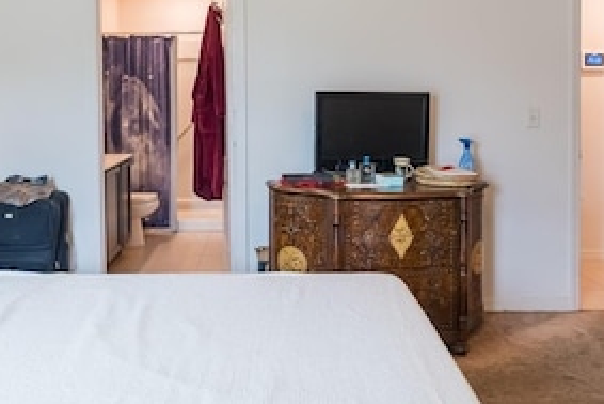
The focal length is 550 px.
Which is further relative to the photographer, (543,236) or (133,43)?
(133,43)

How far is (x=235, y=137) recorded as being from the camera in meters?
3.23

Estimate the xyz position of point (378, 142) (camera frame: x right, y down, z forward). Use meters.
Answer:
(0.42, -0.36, 3.13)

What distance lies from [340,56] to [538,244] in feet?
5.28

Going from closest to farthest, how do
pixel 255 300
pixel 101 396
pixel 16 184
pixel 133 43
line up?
1. pixel 101 396
2. pixel 255 300
3. pixel 16 184
4. pixel 133 43

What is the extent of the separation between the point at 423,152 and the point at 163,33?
9.93 feet

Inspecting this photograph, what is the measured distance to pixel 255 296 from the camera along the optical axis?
174cm

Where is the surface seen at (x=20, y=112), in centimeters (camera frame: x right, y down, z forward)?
(-168, -54, 311)

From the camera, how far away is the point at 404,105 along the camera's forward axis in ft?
10.2

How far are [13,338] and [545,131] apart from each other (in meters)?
2.97

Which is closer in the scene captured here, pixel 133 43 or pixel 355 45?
pixel 355 45

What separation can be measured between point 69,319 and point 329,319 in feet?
2.32

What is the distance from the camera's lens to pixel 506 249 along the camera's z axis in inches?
136

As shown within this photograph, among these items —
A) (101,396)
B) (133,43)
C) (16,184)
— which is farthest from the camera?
(133,43)

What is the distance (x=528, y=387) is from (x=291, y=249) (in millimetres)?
1207

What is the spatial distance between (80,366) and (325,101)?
2112 millimetres

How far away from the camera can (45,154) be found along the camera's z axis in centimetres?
318

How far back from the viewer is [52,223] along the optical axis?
293 centimetres

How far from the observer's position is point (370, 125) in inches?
122

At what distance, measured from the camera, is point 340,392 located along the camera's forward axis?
48.0 inches

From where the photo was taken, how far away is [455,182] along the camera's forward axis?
2919mm

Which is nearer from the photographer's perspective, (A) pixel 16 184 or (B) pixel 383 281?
(B) pixel 383 281

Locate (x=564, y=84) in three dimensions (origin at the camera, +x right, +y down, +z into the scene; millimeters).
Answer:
(1517, -710, 3262)
